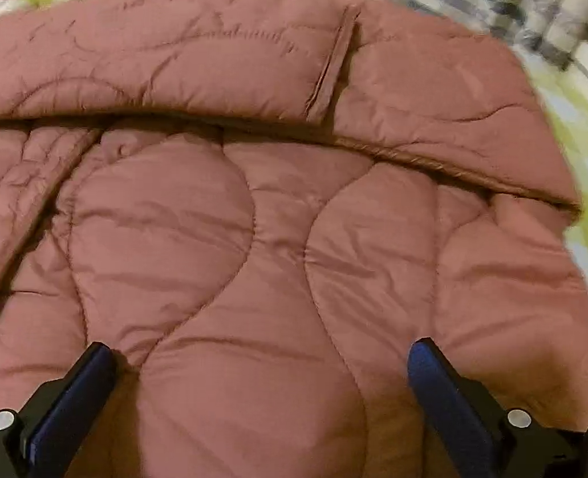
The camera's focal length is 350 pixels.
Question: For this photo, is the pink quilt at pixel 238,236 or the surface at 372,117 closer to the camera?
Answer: pink quilt at pixel 238,236

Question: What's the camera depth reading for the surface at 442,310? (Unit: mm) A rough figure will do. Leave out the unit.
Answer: 122

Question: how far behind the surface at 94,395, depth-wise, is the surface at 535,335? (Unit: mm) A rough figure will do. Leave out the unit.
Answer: 28

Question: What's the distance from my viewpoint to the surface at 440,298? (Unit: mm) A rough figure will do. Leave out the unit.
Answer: 125

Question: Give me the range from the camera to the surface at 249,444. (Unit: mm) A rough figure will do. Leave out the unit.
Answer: 94

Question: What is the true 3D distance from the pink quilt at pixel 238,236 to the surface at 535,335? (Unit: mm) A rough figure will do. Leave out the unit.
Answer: 126

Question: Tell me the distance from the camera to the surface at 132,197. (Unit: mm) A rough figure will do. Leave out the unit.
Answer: 139

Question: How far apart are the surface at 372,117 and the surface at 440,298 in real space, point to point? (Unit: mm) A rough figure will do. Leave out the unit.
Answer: 88

